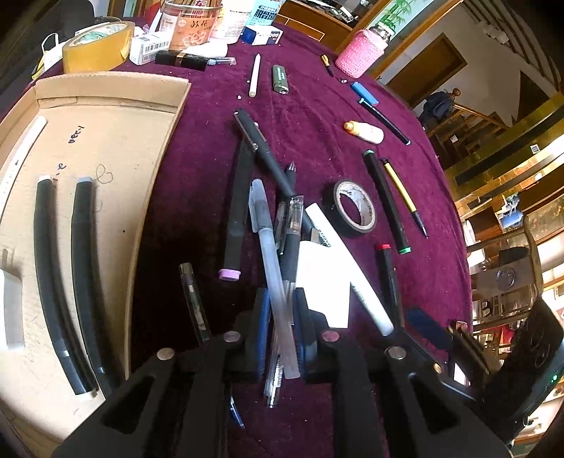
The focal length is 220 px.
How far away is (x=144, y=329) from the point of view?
0.105 meters

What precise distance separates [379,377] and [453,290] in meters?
0.359

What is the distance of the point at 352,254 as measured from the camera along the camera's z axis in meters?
0.200

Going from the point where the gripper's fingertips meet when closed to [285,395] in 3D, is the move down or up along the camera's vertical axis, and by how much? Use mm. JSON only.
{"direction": "down", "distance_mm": 80}

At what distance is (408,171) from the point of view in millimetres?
347

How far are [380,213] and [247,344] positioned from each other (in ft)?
0.754

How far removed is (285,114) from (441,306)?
0.352 m

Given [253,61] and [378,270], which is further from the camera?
[253,61]

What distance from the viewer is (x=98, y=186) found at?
0.112m

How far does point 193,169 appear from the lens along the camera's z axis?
0.157m

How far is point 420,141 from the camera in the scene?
48.4cm

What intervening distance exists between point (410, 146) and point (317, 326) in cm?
50.7

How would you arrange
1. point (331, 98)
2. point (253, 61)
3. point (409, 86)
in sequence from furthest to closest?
1. point (409, 86)
2. point (331, 98)
3. point (253, 61)

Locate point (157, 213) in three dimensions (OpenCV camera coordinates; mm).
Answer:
(-86, -16, 133)

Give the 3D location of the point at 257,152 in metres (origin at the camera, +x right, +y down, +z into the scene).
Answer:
(-0.020, -0.071, 0.170)

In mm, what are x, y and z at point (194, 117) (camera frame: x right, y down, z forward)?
(-84, -116, 175)

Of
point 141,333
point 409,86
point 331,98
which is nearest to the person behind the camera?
point 141,333

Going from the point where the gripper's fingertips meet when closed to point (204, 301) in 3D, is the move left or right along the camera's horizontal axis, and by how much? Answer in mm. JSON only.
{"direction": "left", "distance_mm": 49}

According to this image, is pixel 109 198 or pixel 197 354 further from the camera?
pixel 109 198

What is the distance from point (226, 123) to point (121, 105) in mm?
114

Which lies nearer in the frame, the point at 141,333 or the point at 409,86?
the point at 141,333

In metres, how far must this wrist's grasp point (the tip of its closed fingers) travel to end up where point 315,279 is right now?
0.026

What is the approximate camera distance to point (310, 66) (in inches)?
13.49

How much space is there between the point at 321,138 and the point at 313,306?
0.665 feet

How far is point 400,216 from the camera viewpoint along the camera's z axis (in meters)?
0.270

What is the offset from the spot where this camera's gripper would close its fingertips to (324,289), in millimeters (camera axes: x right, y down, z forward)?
(30, 1, 12)

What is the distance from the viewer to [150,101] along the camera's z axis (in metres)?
0.144
